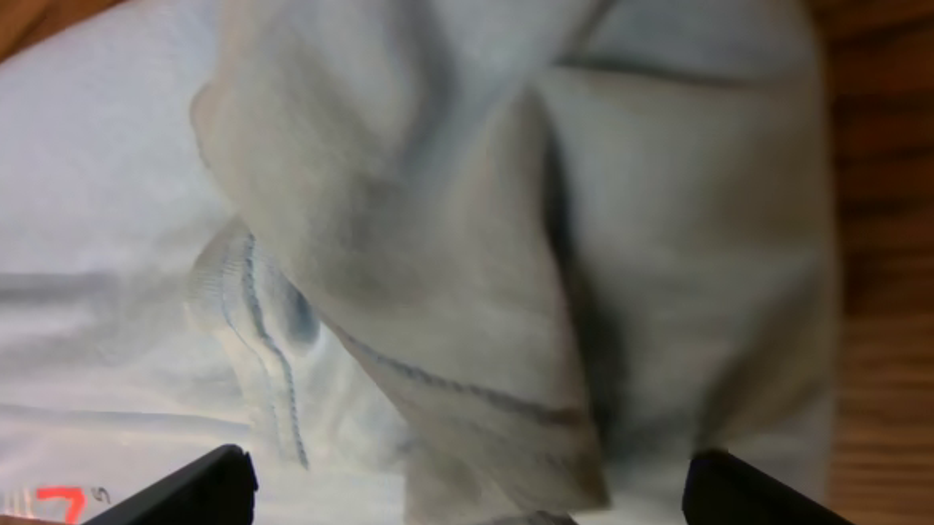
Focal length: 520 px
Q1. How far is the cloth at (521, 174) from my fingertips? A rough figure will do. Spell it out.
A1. six centimetres

